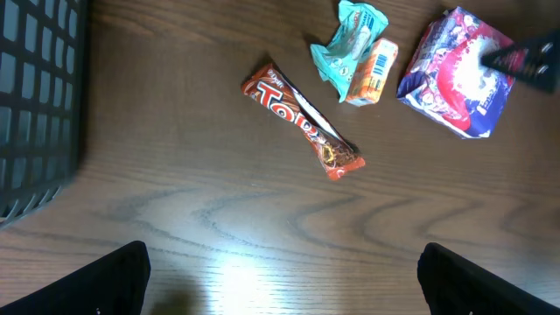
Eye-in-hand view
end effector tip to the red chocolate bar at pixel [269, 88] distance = 25.6 cm
